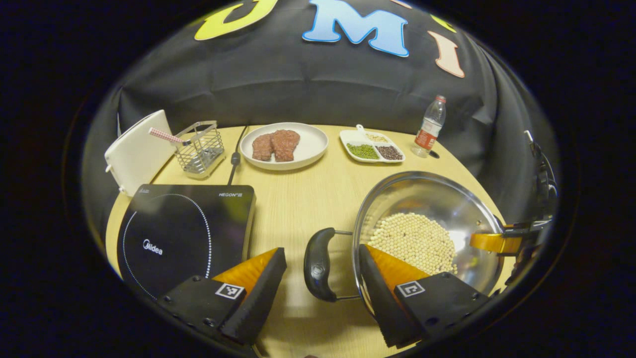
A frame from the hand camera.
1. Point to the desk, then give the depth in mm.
x=298, y=199, 263 millimeters
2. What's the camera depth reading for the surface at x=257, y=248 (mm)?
189
